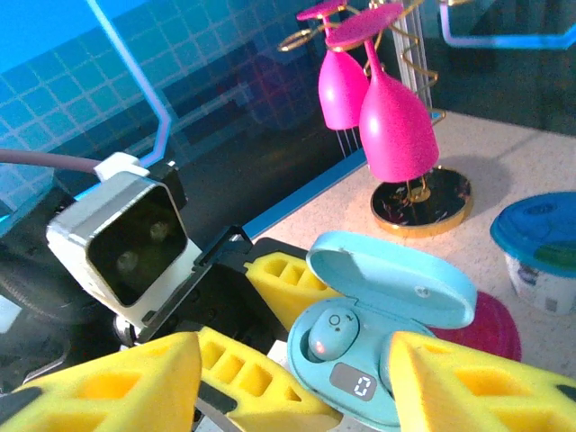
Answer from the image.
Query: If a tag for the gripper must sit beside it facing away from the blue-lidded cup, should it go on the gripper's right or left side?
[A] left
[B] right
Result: A
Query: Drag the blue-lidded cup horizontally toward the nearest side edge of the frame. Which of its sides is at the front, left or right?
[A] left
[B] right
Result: B
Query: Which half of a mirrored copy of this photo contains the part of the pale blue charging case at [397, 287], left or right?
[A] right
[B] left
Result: B
